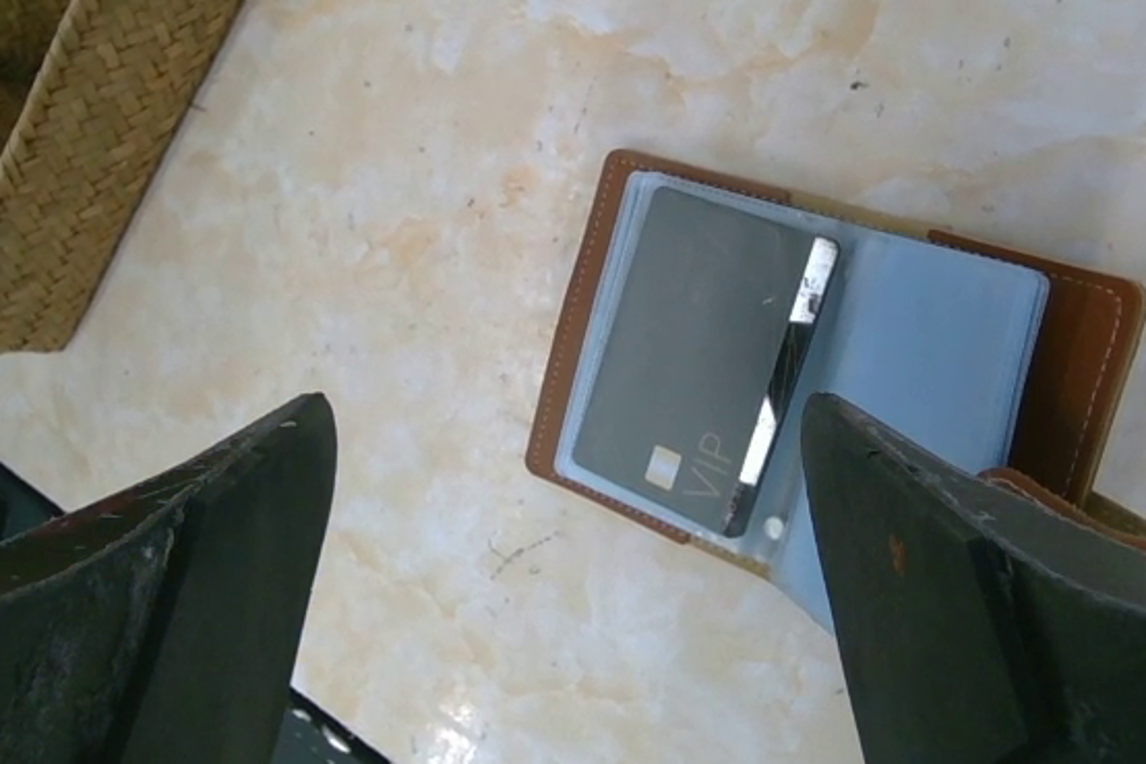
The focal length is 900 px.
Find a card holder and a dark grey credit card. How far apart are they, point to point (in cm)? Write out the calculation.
Card holder: at (1093, 317), depth ≈ 20.4 cm
Dark grey credit card: at (729, 272), depth ≈ 24.1 cm
Offset across the image ≈ 7.9 cm
Depth offset = 24.1 - 20.4 = 3.7 cm
Total distance = √(offset across the image² + depth offset²) = √(7.9² + 3.7²) = 8.7 cm
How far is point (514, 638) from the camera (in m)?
0.290
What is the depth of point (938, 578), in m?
0.093
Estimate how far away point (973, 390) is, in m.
0.189
